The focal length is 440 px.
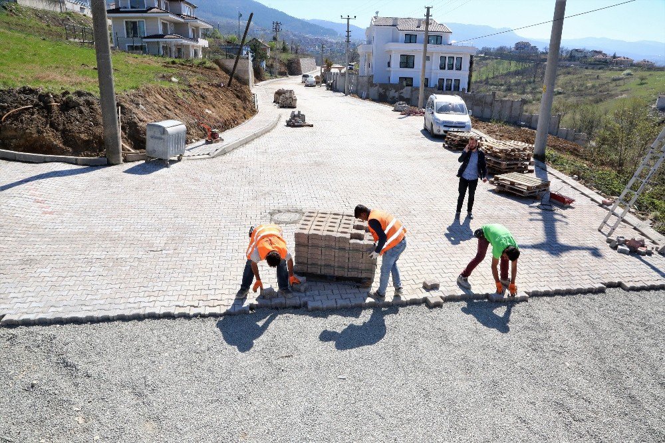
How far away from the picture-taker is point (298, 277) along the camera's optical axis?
23.9ft

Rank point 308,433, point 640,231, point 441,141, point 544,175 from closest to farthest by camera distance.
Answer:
point 308,433 → point 640,231 → point 544,175 → point 441,141

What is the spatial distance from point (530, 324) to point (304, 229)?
12.2 ft

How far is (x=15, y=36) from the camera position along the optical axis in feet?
74.4

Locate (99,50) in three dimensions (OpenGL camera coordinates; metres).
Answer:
(-6.79, 4.97, -12.73)

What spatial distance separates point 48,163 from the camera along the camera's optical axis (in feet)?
42.7

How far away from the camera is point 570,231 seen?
33.2ft

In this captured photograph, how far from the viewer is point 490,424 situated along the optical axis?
4625 millimetres

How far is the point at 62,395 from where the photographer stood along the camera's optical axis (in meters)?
4.81

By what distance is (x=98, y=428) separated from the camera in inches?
174

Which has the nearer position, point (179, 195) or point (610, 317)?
point (610, 317)

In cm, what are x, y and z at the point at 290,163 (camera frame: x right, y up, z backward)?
(-147, 206, -1549)

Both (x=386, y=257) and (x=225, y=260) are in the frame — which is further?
(x=225, y=260)

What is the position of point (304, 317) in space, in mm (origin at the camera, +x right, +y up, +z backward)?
(-407, -1418, -6449)

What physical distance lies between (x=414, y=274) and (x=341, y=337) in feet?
7.51

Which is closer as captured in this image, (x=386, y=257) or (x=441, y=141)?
(x=386, y=257)

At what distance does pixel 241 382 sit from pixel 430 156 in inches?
548

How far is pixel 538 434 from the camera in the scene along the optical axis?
4520 millimetres

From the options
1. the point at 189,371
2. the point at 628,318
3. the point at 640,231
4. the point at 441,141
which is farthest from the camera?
the point at 441,141

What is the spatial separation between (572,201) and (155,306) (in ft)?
35.0

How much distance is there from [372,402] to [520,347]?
236 cm

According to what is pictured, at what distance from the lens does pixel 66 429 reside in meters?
4.39

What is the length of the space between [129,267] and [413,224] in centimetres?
606
